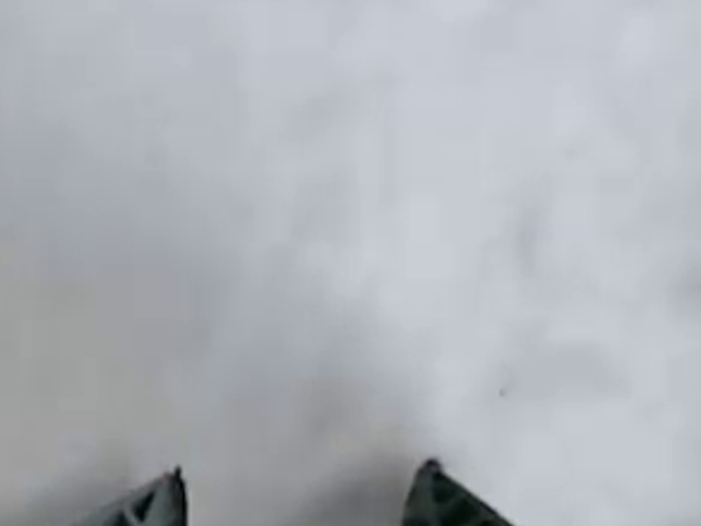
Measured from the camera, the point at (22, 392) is 13 cm away.
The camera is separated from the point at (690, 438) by 13 cm.
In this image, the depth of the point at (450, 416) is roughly 13 cm.
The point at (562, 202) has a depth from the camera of 13 cm.
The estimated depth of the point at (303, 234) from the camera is 13 cm.
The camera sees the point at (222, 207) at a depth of 13 cm.
